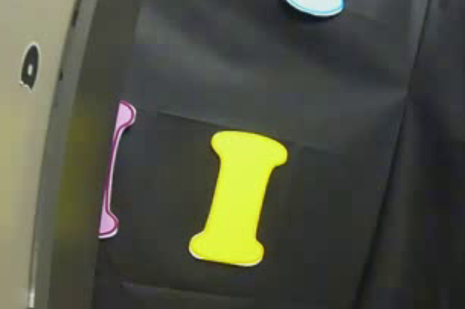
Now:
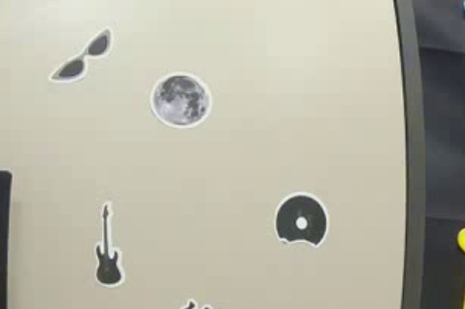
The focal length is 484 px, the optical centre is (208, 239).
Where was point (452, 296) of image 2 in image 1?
[199, 194]
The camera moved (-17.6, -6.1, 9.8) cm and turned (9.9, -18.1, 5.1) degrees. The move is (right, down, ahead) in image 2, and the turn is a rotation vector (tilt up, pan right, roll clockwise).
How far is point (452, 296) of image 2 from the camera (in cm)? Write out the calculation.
Same point in image 1: (199, 194)
Lens distortion: too large to triangulate
Estimated depth ~ 79.2 cm
